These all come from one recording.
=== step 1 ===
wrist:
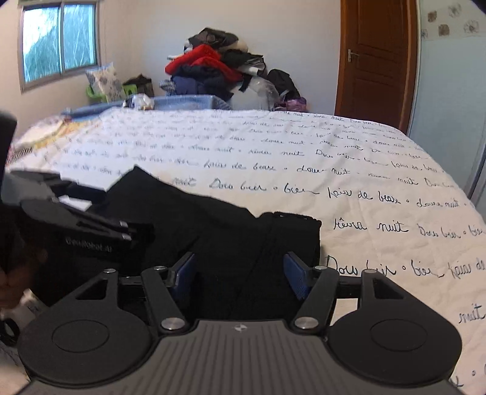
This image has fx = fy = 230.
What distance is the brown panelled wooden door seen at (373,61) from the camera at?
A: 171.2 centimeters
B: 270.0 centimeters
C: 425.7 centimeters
A
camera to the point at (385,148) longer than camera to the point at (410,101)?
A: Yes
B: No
B
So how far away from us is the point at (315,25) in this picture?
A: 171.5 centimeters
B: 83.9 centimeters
A
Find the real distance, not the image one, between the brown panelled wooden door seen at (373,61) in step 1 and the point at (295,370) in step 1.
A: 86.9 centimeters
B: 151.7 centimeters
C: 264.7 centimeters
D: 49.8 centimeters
C
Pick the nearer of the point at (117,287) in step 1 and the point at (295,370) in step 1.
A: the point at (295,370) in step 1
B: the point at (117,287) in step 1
A
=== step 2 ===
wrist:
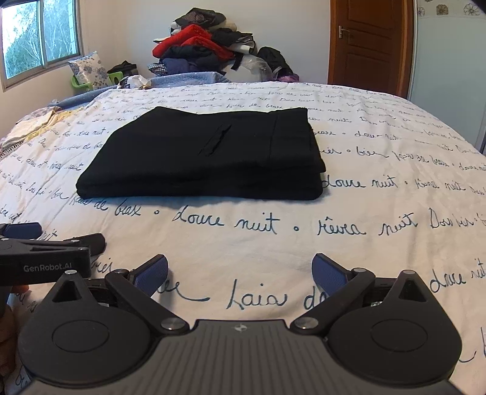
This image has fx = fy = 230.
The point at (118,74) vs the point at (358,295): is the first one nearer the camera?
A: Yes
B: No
B
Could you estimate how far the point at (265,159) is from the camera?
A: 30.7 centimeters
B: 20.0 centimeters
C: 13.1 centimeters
B
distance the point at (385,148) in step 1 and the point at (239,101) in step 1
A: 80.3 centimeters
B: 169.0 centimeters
B
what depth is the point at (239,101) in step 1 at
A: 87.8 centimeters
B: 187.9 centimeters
B
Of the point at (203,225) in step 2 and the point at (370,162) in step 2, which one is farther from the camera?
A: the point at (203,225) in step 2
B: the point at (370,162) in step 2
B
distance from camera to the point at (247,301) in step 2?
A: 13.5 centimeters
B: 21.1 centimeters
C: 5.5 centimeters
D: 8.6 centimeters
A
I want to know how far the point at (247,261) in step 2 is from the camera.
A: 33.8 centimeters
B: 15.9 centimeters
B
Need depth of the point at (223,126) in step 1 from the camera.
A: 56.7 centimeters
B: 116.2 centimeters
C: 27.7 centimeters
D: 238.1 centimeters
A
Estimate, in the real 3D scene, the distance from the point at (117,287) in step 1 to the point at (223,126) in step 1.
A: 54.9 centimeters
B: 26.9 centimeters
A
